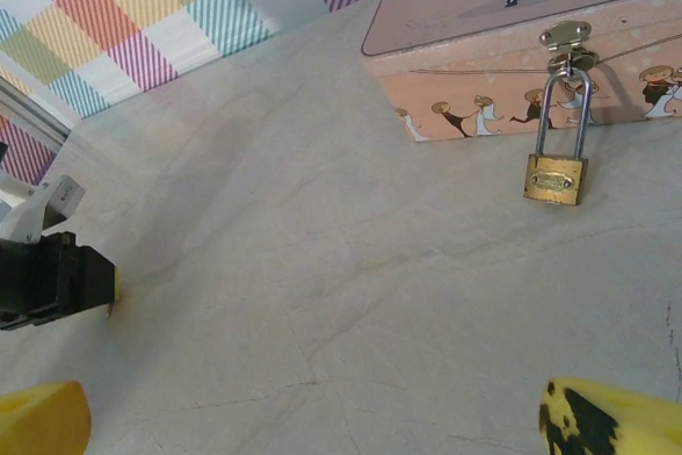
If the pink tin seen at (485,21) must end up exactly halfway across the photo, which way does it travel, right or left?
=> Left
Going by the picture, should the tiny brass padlock seen at (554,178) be shifted right or left to make it more off-centre?
=> Right
